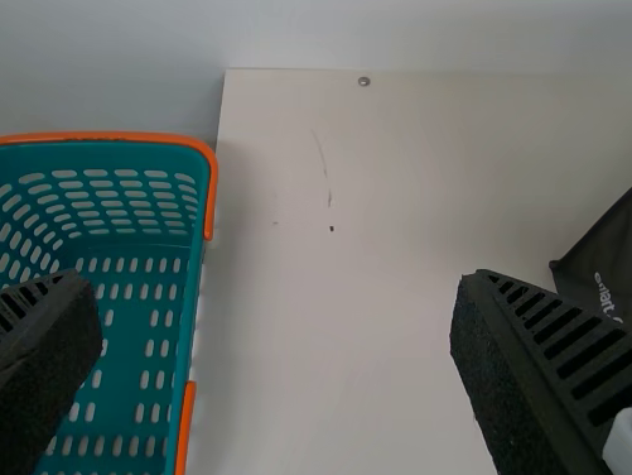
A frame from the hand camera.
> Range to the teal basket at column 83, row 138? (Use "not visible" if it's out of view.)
Roughly 0.497 meters.
